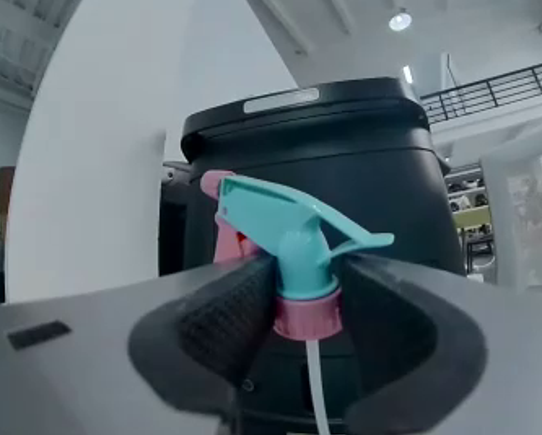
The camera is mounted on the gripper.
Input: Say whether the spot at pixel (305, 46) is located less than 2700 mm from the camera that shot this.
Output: No
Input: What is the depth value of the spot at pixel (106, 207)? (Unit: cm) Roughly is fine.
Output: Looks like 37 cm.
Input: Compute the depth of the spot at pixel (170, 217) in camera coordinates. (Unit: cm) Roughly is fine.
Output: 78 cm from the camera.
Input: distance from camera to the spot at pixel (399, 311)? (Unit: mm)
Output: About 71 mm from the camera.
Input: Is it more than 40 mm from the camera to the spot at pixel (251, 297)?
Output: Yes
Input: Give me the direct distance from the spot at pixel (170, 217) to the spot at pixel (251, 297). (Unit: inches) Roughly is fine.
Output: About 29 in.
